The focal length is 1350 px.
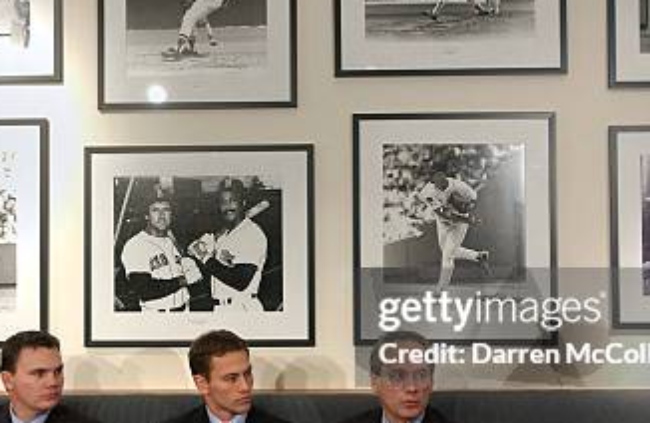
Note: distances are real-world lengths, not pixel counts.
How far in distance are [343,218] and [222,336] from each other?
0.70m

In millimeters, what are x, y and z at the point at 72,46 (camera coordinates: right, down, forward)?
(-878, -573, 4669)

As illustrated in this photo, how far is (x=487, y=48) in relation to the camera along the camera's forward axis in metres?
4.66

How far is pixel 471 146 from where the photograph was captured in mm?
4648

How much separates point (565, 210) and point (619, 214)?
179mm

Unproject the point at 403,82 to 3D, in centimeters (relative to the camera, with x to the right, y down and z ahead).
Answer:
(27, -44, 466)

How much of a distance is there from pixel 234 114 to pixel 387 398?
3.83ft

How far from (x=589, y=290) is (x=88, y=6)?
1.98 meters

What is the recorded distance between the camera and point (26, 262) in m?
4.63

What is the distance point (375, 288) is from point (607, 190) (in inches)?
33.6

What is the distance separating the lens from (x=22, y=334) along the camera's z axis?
420 centimetres

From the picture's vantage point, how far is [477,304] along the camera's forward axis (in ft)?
15.2

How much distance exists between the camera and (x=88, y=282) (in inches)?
182

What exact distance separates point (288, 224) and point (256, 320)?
0.34 metres

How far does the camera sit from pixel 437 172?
464 cm

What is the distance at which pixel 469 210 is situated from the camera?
4643mm

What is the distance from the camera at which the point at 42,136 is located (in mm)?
4651

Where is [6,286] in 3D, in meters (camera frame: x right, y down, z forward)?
(-1.10, 0.26, 4.62)
